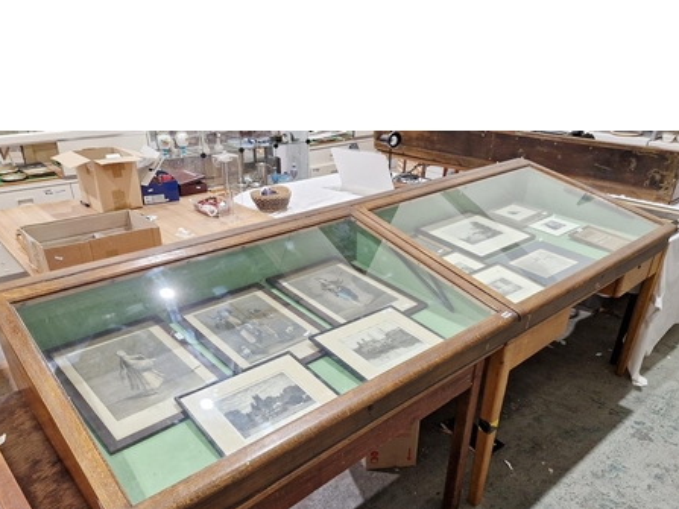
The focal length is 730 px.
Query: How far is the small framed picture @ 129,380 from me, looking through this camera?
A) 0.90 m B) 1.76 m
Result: B) 1.76 m
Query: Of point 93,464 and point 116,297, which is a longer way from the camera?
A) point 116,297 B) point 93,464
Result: A) point 116,297
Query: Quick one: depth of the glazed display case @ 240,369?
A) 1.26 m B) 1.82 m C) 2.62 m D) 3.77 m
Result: B) 1.82 m
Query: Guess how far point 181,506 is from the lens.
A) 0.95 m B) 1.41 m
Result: B) 1.41 m
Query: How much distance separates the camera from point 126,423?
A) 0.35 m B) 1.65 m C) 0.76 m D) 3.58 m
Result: B) 1.65 m
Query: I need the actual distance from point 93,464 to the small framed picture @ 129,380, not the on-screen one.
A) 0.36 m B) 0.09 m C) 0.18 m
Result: A) 0.36 m
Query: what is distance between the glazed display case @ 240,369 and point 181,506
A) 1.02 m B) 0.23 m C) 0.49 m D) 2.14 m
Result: C) 0.49 m
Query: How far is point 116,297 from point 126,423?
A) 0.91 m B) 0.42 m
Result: B) 0.42 m
